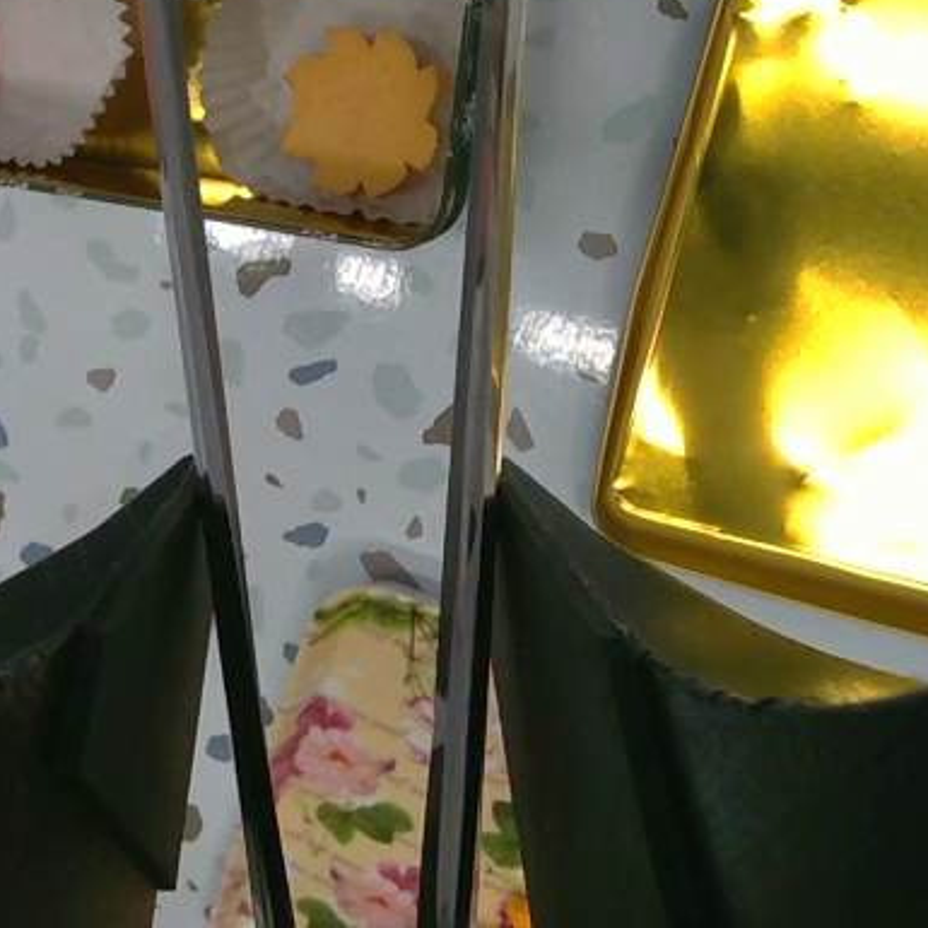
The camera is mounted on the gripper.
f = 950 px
Operator: relative to the tray at <859, 420>, is the flower-shaped orange cookie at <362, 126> left or right in the picture?
Robot: left
Operator: With the tray at <859, 420> as the fixed target, is the flower-shaped orange cookie moved down or up in the image?
Robot: down
